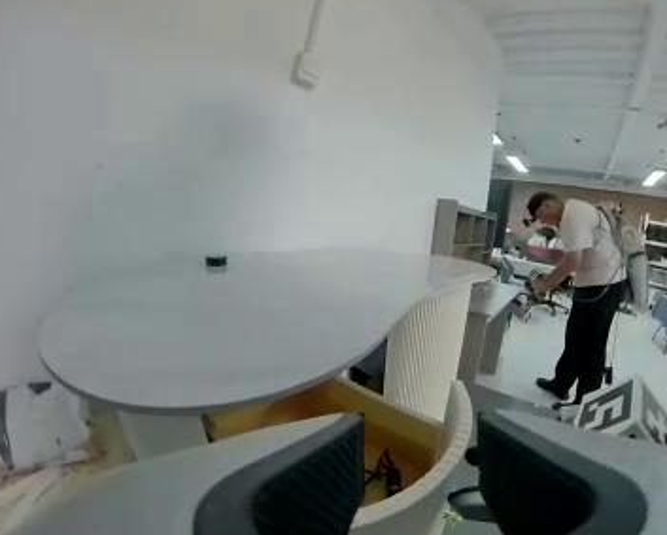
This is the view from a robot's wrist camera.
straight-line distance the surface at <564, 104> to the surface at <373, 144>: 328.7 cm
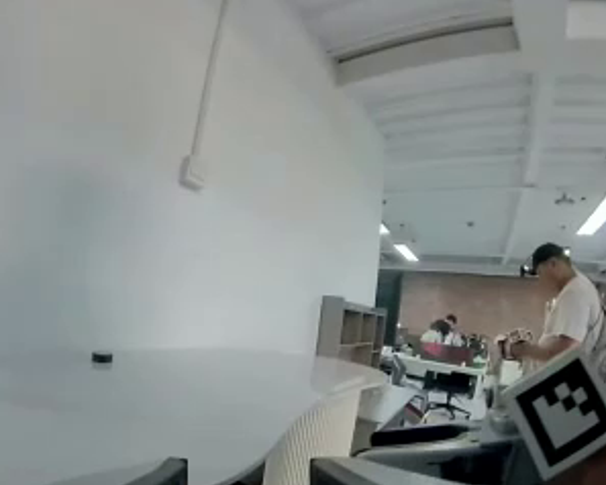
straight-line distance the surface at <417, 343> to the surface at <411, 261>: 222.9 cm
